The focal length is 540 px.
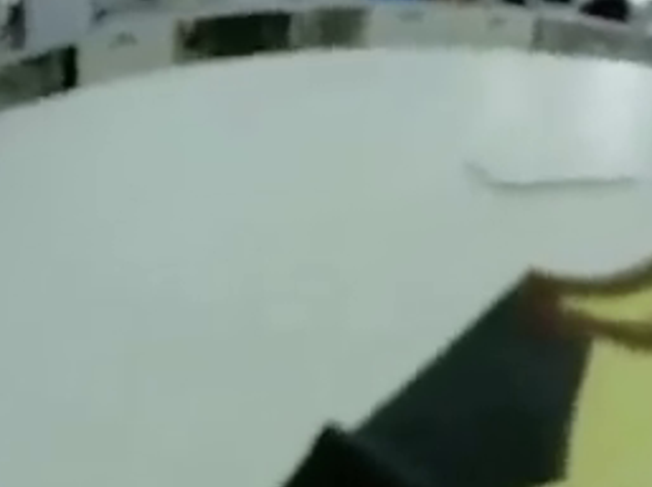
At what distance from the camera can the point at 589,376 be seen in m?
0.202

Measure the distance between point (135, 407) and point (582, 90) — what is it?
72.5 centimetres

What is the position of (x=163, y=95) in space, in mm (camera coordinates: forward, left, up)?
(681, 225, 199)

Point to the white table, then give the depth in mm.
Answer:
(120, 305), 277 mm

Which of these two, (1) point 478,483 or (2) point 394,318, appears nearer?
(1) point 478,483

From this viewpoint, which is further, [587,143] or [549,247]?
[587,143]

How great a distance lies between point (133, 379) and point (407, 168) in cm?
26.2

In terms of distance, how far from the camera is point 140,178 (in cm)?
42.8

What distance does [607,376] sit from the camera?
20.1cm

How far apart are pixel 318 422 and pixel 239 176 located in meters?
0.252

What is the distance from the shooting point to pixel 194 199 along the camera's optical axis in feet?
1.252

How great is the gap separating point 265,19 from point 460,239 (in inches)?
116.08

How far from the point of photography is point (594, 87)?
2.383 ft

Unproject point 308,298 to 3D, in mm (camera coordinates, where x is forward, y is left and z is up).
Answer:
(269, 9, -26)

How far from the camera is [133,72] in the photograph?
2009 millimetres

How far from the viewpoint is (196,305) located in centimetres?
27.1

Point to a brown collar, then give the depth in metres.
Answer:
(627, 292), 0.254 metres

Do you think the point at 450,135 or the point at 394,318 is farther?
the point at 450,135

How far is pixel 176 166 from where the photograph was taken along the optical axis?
1.462 feet
